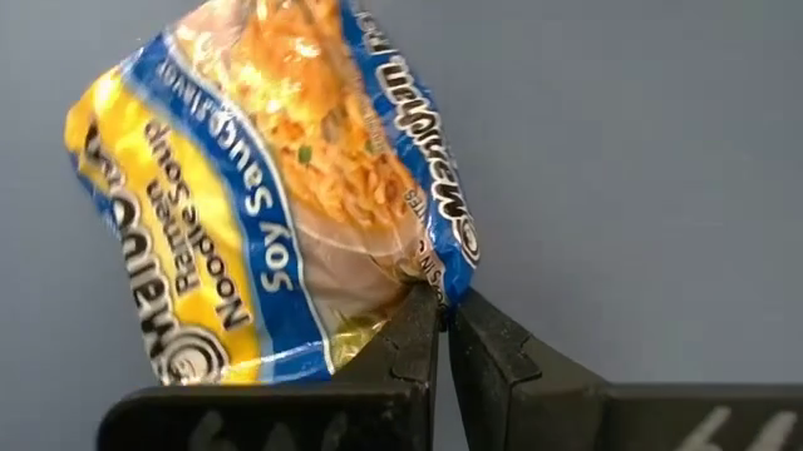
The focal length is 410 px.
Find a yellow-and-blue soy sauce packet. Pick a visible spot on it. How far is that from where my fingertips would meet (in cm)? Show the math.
Where the fingertips would meet: at (442, 300), depth ≈ 11.0 cm
Yellow-and-blue soy sauce packet: at (271, 188), depth ≈ 10.5 cm
Forward = object depth - fingertip depth = 10.5 - 11.0 = -0.5 cm
Right of the fingertips ≈ -4.5 cm
Down from the fingertips ≈ -3.0 cm
Distance = √(forward² + right² + down²) = √((-0.5)² + (-4.5)² + (-3.0)²) = 5.4 cm
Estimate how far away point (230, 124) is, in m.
0.108
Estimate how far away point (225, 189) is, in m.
0.109
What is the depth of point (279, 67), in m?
0.107
